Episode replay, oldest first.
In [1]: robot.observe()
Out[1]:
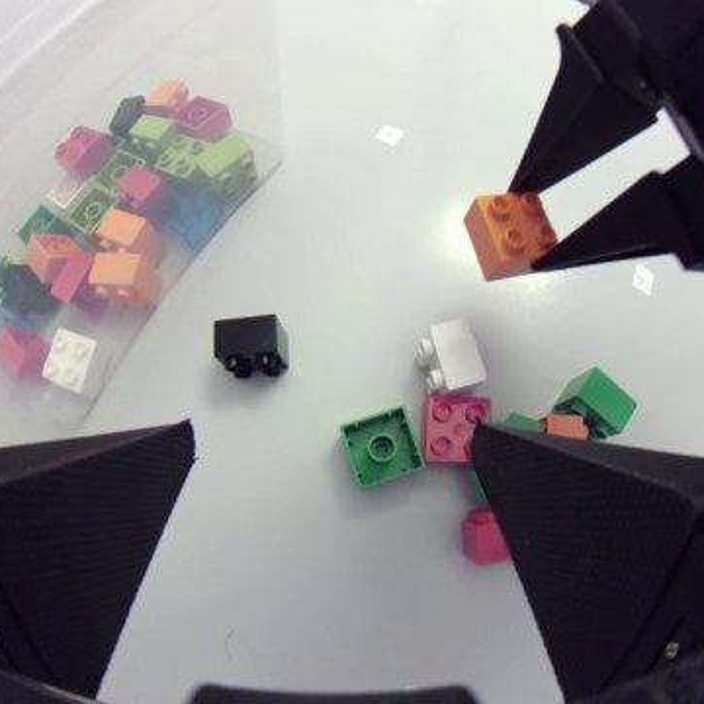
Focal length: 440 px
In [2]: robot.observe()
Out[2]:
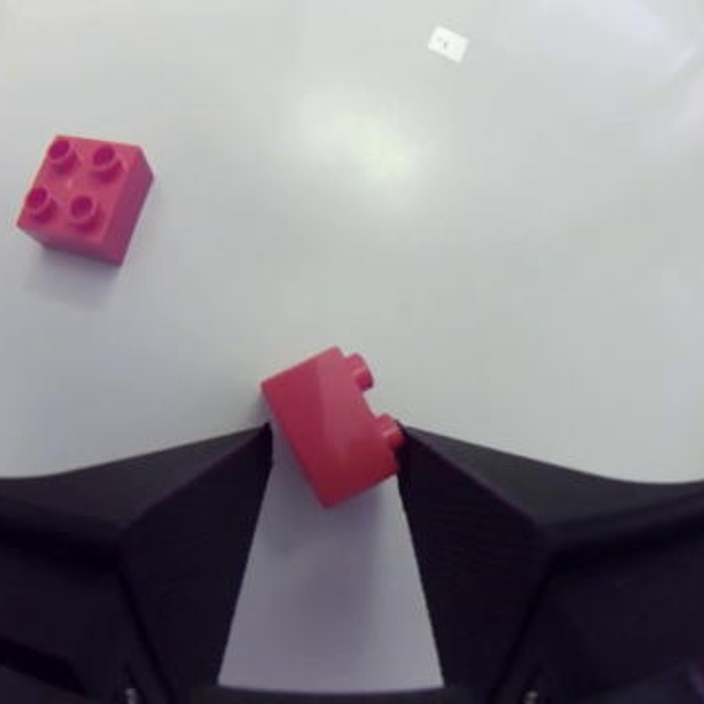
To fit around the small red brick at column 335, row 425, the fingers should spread 2.0 cm.
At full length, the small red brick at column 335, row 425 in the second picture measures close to 3.2 cm.
